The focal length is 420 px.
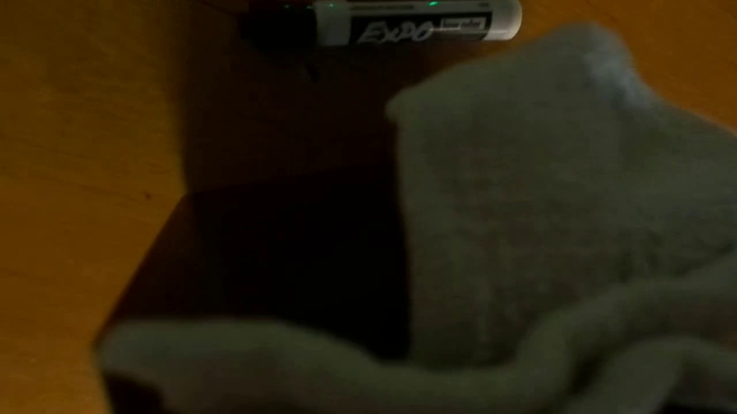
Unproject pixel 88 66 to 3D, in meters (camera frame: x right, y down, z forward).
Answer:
(-0.103, -0.052, 0.154)

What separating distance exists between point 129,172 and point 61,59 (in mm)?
45

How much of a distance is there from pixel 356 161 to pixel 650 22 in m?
0.19

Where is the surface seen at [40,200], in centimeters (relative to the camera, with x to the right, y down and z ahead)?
(-12.3, -0.3, 15.7)

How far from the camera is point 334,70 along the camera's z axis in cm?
18.3

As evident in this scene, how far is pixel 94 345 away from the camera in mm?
171

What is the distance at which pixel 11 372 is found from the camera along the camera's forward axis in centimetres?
16.5

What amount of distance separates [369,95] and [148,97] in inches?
3.53

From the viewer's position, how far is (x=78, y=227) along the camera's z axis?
16.3cm

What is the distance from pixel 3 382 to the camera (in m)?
0.16

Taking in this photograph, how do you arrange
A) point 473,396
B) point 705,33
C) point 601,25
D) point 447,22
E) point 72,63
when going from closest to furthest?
point 473,396, point 72,63, point 447,22, point 601,25, point 705,33

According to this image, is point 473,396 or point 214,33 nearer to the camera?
point 473,396

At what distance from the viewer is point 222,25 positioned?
0.17 m

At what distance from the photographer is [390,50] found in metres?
0.19

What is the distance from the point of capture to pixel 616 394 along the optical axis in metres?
0.07

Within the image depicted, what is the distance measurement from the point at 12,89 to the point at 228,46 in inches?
2.98

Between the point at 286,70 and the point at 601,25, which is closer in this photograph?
the point at 286,70

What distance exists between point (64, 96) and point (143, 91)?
0.086 feet

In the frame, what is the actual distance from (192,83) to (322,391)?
13.4 centimetres

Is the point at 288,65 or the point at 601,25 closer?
the point at 288,65

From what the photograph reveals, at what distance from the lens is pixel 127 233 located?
0.17 m

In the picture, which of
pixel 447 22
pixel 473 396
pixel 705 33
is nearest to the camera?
pixel 473 396

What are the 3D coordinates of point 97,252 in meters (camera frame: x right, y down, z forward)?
(-0.107, 0.017, 0.166)
